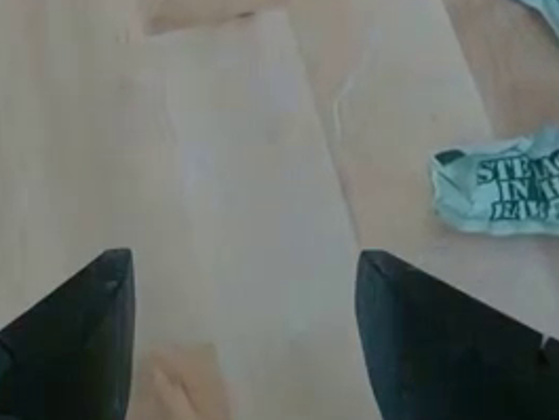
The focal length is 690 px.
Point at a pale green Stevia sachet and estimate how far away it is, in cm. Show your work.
Location: (551, 182)
Edges: (541, 131), (541, 233)
Size in the image = 233 - 131 = 102 px
Real size ~ 2.8 cm
Distance from the camera = focal length * real size / size in the image = 690 * 2.8 / 102 = 18.9 cm
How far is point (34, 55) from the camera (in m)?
0.211
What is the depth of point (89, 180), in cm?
19.7
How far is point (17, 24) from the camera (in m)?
0.216
